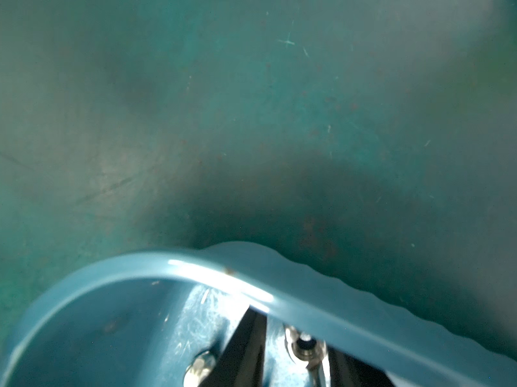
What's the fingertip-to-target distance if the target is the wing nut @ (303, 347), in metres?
About 0.025 m.
